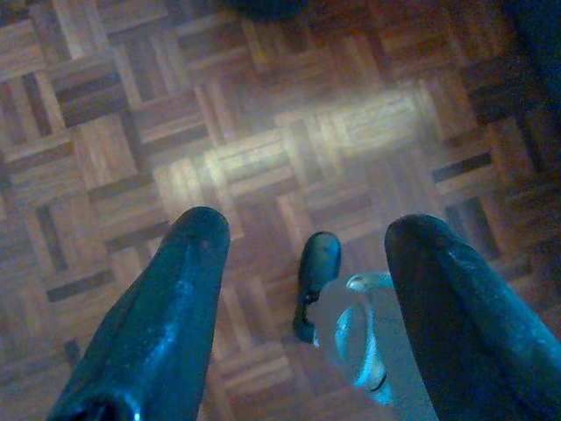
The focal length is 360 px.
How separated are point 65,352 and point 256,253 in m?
0.399

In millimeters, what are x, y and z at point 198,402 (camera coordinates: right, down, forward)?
(-16, 38, 71)

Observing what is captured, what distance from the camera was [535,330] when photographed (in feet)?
0.185

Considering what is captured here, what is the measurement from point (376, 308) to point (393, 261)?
0.672ft

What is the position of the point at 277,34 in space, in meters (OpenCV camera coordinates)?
(-0.003, -0.345, 0.689)

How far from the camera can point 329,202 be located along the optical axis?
0.675 m

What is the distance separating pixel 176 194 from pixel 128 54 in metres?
0.291

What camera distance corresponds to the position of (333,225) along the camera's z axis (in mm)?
674

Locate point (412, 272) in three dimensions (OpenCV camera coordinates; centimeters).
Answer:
(3.2, 1.5, 8.6)

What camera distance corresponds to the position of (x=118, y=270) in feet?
2.176

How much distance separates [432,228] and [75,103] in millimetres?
762

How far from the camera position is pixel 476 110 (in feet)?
2.269

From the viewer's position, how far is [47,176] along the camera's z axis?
67.1cm

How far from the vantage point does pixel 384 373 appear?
274 millimetres

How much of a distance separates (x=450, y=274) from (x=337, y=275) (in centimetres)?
59.5

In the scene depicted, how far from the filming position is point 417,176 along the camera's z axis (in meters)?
0.681

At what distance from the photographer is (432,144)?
0.686 m

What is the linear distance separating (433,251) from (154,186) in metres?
0.656
